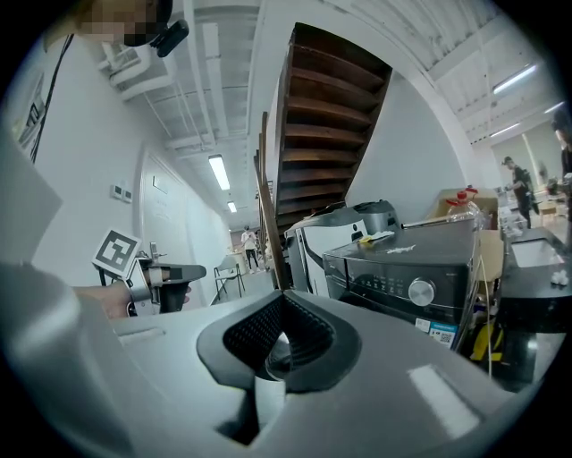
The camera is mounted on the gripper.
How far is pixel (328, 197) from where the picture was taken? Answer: Relative to the camera, pixel (328, 197) sits at a depth of 2.14 meters.
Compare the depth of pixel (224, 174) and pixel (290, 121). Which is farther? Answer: Depth comparison of pixel (224, 174) and pixel (290, 121): the farther is pixel (224, 174).
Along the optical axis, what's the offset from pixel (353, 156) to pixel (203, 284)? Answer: The depth gap between pixel (353, 156) and the farther pixel (203, 284) is 0.29 meters.
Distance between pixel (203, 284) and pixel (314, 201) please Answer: Pixel (203, 284) and pixel (314, 201) sit about 2.24 meters from each other.
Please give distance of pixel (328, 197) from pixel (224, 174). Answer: Measured point to point, pixel (328, 197) and pixel (224, 174) are 1.87 meters apart.
